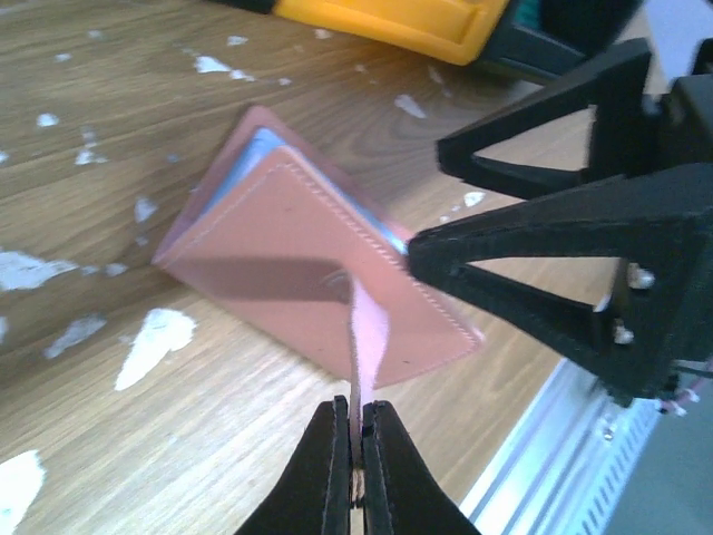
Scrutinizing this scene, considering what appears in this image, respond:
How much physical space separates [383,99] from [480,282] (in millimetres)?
149

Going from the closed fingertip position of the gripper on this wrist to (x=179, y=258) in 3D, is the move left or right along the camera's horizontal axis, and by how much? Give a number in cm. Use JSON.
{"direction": "left", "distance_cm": 6.3}

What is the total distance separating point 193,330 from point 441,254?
103mm

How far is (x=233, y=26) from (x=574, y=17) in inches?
9.68

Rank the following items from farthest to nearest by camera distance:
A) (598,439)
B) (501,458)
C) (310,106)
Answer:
(598,439)
(501,458)
(310,106)

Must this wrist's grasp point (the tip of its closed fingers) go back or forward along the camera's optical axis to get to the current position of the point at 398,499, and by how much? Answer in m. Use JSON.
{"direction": "back", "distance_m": 0.039}

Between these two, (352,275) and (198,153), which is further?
(198,153)

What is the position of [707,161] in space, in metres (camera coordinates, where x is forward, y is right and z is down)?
(0.103, 0.084, -0.026)

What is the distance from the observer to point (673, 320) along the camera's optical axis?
102 mm

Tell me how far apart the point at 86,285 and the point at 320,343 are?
9.0 cm

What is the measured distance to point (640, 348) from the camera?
4.45 inches

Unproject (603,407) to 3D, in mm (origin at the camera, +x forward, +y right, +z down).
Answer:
(347, 199, 108)

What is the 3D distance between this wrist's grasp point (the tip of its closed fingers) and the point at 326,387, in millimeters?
112

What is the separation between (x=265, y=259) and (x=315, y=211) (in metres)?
0.028

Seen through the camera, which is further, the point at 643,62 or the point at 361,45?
the point at 361,45

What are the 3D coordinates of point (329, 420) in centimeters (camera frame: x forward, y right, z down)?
(8.1, -0.5, 2.8)

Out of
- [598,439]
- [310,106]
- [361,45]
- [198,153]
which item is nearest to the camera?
[198,153]

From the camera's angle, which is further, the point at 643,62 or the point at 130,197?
the point at 130,197

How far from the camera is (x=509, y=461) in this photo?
0.276m

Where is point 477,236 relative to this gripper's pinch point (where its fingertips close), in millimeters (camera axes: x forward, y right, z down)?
(25, 33, -44)

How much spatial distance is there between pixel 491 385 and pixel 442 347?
0.413 ft

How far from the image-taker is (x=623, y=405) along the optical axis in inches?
14.05

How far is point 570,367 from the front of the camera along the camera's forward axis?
328 millimetres

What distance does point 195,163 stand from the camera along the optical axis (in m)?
0.179

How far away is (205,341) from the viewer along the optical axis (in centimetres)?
17.5

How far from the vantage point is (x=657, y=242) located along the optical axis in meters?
0.092

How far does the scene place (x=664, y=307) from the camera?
10.2cm
